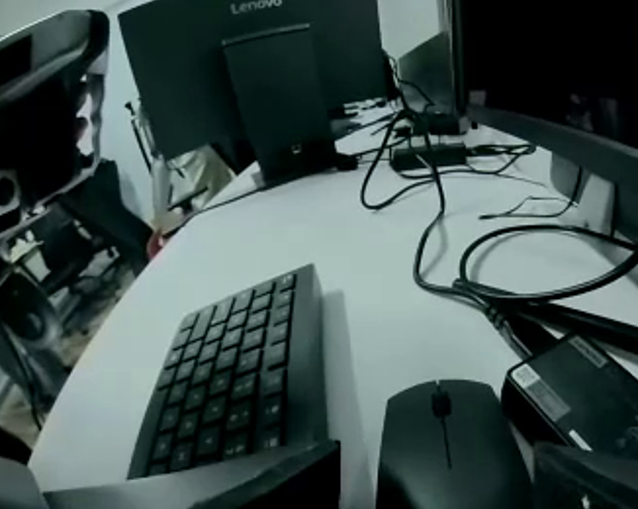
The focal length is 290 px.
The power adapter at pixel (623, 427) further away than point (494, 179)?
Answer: No.
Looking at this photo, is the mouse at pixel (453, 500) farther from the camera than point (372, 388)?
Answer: No.
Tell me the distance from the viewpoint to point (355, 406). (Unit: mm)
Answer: About 153 mm.
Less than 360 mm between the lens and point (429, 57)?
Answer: No.
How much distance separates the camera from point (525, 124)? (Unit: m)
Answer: About 0.157 m.
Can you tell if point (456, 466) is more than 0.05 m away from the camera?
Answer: Yes.
